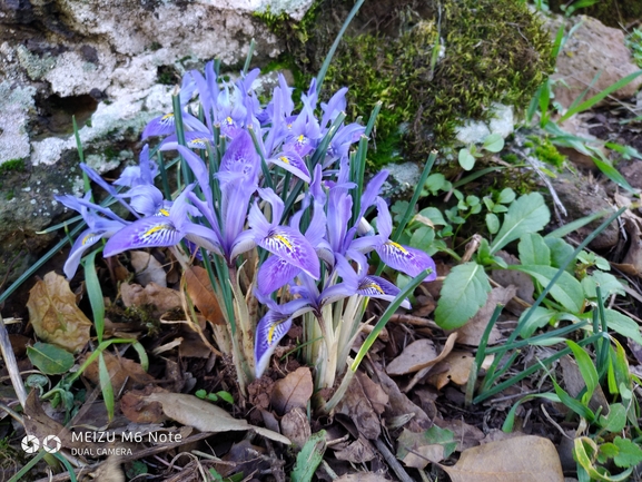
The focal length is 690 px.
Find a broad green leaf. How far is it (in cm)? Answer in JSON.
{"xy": [560, 288], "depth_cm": 48.9}
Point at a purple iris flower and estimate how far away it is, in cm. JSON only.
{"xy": [161, 230], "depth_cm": 34.6}
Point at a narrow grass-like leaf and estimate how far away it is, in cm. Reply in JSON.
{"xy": [387, 317], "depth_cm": 37.2}
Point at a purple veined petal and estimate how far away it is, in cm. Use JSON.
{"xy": [144, 236], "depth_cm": 34.0}
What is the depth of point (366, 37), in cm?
58.9
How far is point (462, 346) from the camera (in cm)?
50.2
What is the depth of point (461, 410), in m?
0.469
